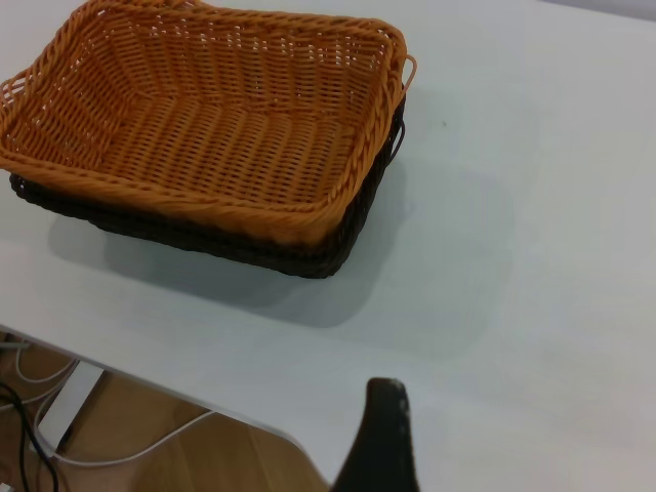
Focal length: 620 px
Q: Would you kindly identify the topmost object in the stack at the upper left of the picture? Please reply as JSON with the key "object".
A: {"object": "orange-brown woven basket"}
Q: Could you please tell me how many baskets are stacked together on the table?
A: Two baskets
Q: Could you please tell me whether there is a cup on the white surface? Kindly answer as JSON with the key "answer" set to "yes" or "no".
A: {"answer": "no"}
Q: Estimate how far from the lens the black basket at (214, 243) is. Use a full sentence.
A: The camera is separated from the black basket at (214, 243) by 466 millimeters.
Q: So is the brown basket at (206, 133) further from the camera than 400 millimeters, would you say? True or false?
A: true
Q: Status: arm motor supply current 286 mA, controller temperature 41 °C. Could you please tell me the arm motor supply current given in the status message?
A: The arm motor supply current is 286 mA.
